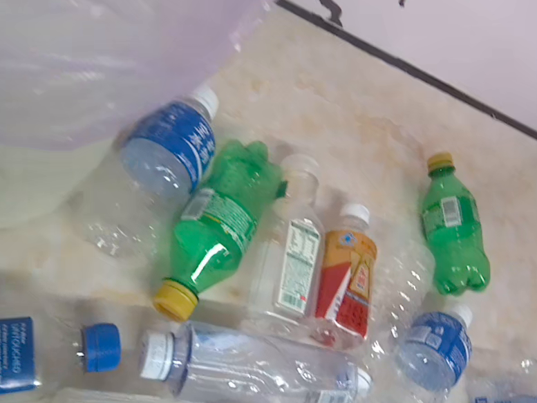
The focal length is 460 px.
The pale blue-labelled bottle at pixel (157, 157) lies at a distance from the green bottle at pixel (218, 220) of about 0.06 metres.
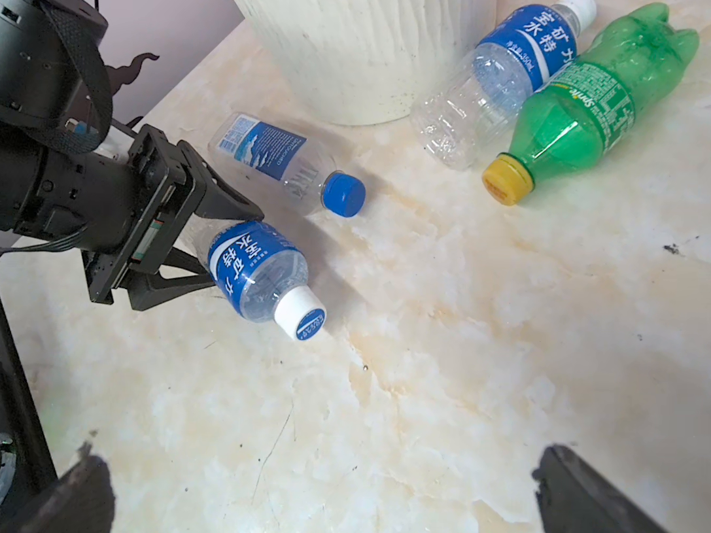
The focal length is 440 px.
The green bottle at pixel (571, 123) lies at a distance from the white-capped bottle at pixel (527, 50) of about 0.07 metres.
